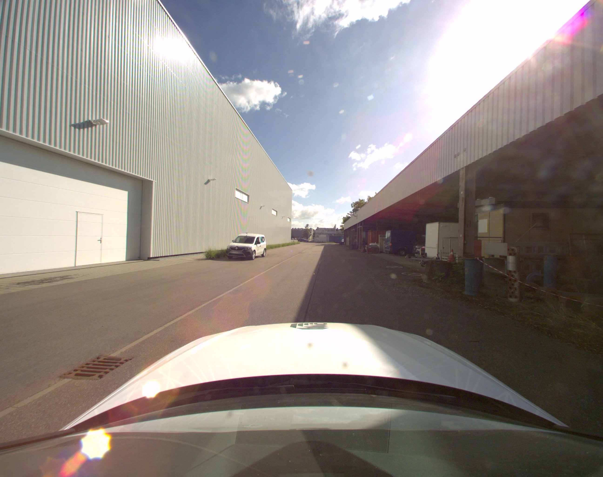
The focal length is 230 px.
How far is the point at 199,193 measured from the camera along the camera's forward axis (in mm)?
17213

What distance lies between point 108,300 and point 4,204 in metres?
6.01

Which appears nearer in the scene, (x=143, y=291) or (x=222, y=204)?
(x=143, y=291)

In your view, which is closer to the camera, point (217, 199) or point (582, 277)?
point (582, 277)

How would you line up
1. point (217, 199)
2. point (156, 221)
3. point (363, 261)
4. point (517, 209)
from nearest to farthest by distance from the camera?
point (517, 209) → point (156, 221) → point (363, 261) → point (217, 199)

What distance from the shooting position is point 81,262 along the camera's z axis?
9653mm

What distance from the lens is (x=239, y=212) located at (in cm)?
2514

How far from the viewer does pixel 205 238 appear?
18.1m

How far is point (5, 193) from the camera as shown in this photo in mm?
7300

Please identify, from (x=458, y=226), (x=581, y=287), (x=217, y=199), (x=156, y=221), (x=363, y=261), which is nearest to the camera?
(x=581, y=287)

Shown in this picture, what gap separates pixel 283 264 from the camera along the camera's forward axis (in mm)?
13397

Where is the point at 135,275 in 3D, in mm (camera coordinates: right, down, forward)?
(-6348, 1407, 8406)

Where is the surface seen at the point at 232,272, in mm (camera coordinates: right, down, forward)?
(-3245, 1556, 10038)

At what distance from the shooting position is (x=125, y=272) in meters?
8.79

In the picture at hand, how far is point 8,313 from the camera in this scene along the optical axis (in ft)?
14.3

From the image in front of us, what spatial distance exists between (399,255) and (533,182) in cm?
1006

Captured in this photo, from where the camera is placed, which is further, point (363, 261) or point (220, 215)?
point (220, 215)

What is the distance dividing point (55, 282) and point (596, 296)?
13.1 metres

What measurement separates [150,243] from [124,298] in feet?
26.9

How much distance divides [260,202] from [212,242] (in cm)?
1466

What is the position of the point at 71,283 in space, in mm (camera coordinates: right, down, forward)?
(-6970, 1349, 6722)

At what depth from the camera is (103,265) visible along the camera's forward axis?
10.2 metres

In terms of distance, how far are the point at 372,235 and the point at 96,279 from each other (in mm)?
25106
